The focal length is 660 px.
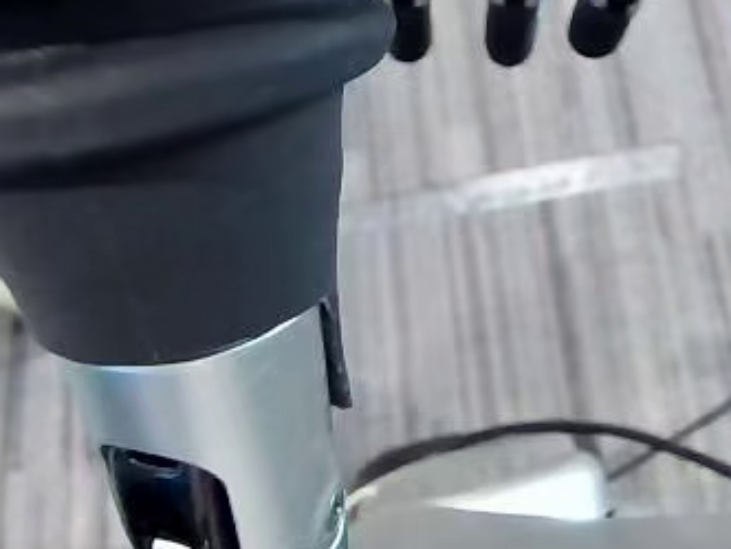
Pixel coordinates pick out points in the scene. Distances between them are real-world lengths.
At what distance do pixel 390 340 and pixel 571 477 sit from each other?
0.174m

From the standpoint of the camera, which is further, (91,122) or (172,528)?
(172,528)

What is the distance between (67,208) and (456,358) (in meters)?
0.495

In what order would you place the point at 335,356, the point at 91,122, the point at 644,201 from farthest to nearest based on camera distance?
the point at 644,201 → the point at 335,356 → the point at 91,122

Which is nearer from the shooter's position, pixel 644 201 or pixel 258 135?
pixel 258 135

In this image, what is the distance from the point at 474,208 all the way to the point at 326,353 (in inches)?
19.82

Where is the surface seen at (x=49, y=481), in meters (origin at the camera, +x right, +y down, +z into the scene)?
(-0.263, 0.172, 0.605)

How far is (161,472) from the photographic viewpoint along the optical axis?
0.229 feet

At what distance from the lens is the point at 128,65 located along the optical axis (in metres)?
0.048

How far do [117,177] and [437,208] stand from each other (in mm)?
528

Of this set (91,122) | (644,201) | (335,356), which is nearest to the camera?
(91,122)

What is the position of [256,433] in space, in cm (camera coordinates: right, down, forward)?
(-1.0, 1.5, 6.8)

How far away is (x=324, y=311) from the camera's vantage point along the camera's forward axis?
2.72 inches

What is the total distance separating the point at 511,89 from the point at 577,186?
11.1 centimetres

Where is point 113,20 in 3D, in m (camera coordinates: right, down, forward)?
(-0.017, -0.018, 0.047)

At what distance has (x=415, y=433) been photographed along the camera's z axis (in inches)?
20.80

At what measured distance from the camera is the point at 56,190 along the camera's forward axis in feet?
0.172

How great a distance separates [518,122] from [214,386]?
0.548 m

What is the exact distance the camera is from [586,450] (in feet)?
1.614

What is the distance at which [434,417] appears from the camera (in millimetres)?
527

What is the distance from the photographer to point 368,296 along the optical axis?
1.862ft

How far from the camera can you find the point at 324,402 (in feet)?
0.248

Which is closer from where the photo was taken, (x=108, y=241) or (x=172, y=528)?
(x=108, y=241)
